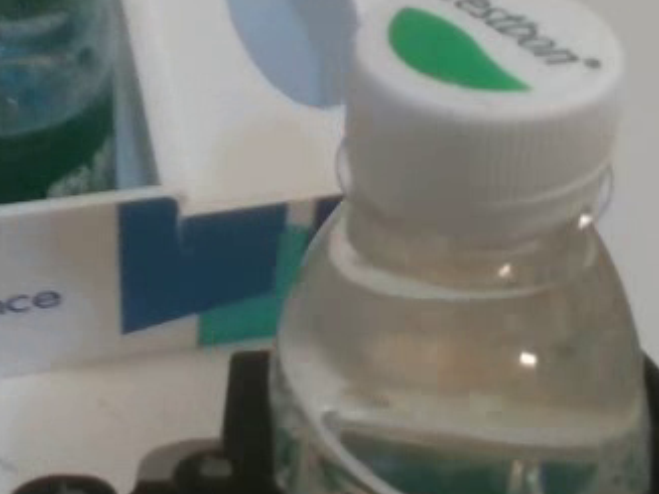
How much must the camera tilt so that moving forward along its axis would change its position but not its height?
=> 52°
